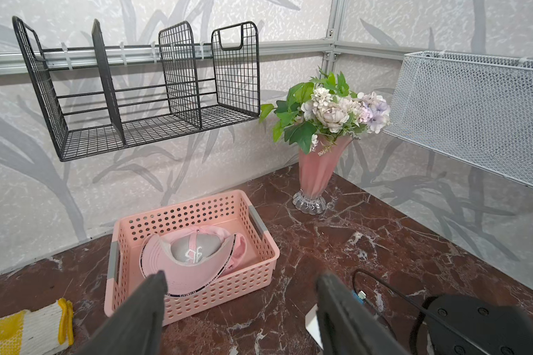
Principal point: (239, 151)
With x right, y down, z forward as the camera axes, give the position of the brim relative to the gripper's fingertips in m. [-0.086, 0.148, 0.301]
